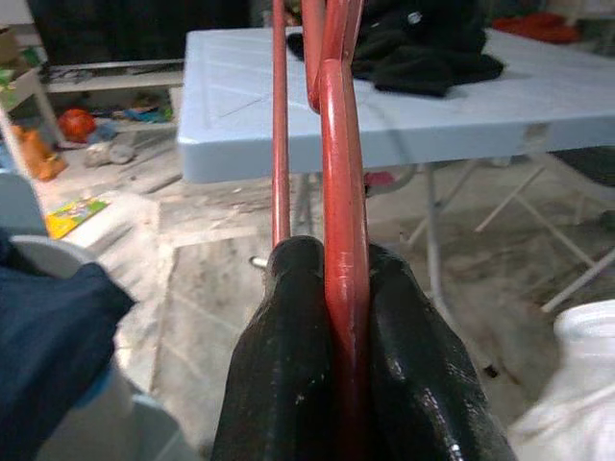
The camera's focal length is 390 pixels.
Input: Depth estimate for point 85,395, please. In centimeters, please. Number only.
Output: 35.8
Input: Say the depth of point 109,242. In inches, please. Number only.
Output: 52.4
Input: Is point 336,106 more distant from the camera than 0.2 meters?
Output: No.
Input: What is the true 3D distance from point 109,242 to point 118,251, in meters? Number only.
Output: 0.065
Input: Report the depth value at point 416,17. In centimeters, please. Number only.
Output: 54.0
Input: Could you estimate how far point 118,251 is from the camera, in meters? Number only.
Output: 1.298
